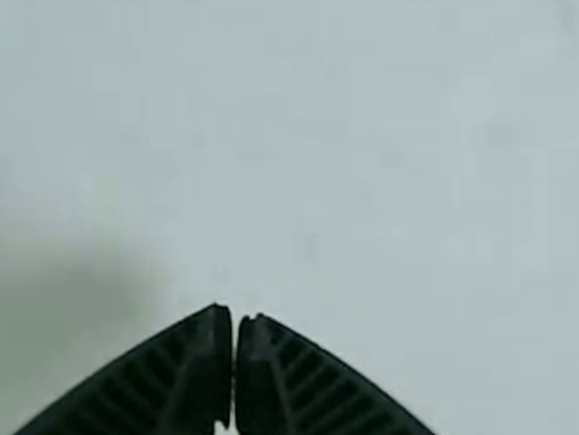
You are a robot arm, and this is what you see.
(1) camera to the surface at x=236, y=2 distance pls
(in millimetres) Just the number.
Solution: 143
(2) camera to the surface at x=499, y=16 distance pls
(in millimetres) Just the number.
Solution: 156
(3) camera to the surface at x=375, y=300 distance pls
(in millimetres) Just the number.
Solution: 157
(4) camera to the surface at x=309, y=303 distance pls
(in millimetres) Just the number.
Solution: 153
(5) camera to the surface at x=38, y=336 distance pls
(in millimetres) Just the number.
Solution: 142
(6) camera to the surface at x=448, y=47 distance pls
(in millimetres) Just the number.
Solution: 154
